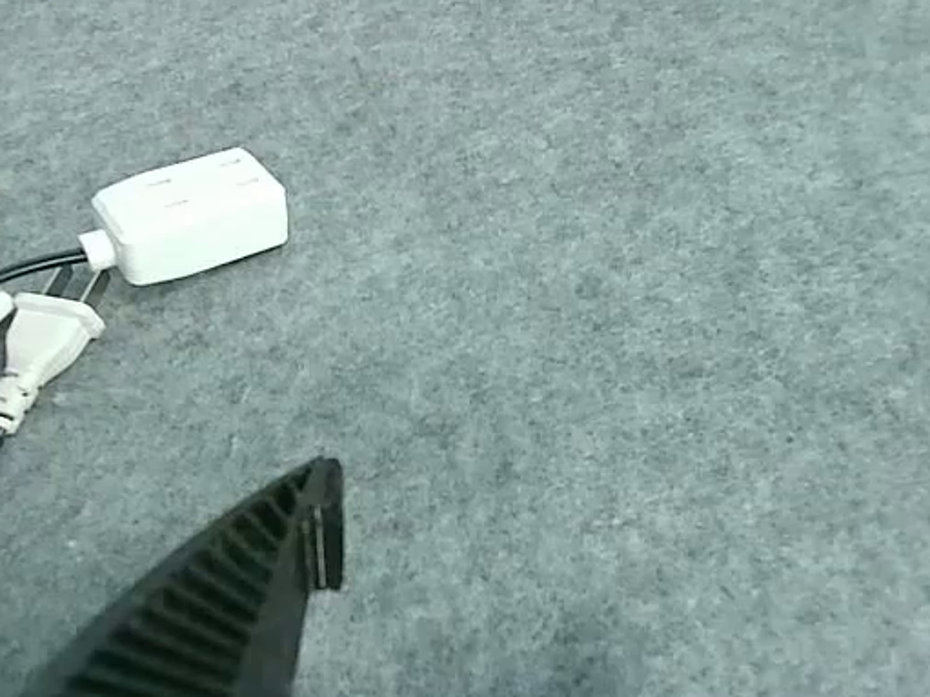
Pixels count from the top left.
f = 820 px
Need to know how long the socket block is before moving on.

About 55 mm

Please work out how wide the socket block is.

About 30 mm

I'd like the distance from the camera to the plug.

About 222 mm

